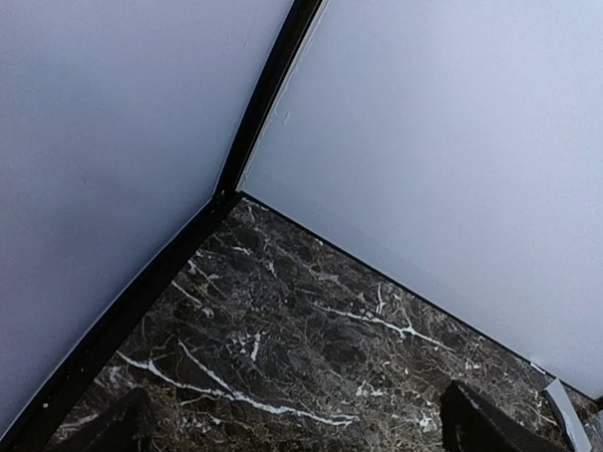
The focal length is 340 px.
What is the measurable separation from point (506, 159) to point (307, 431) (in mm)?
474

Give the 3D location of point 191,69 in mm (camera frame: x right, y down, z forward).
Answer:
(-95, -138, 268)

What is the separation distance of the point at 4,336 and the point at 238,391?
24.7 cm

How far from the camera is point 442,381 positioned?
47.6 centimetres

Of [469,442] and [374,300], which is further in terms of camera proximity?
[374,300]

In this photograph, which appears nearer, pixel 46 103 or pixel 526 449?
pixel 526 449

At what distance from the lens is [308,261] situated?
0.543 metres

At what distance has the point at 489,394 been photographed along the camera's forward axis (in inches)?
19.53

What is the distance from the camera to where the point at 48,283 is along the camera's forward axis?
20.4 centimetres

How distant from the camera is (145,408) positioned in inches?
3.46

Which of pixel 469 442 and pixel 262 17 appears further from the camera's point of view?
pixel 262 17

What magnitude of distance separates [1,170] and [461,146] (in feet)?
1.764

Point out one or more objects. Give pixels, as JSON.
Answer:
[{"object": "envelope", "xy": [568, 416]}]

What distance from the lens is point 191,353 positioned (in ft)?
1.146

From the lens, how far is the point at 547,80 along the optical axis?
1.247 feet

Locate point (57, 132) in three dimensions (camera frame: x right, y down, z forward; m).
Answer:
(-0.136, -0.053, 0.153)

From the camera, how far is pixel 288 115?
527mm

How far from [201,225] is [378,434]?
0.385 metres
